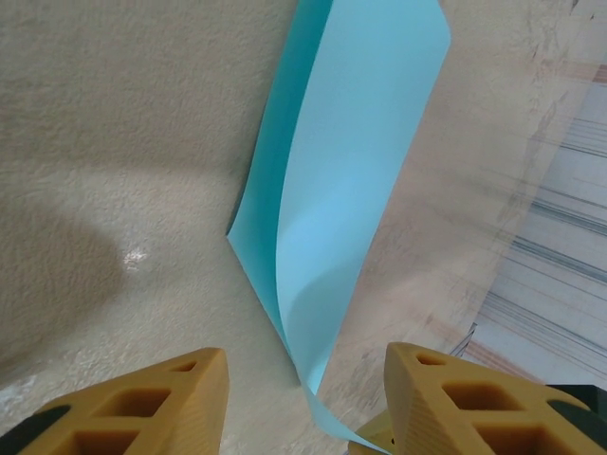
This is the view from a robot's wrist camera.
<question>Q: in the gripper's frame, how should the end effector translate to align with the blue paper at (358, 68)?</question>
<answer>1.9 centimeters to the right, 6.5 centimeters up</answer>
<question>Project the fingertip-to-blue paper at (358, 68) vector onto the approach axis: how long is it?</question>
<answer>Approx. 6.9 centimeters</answer>
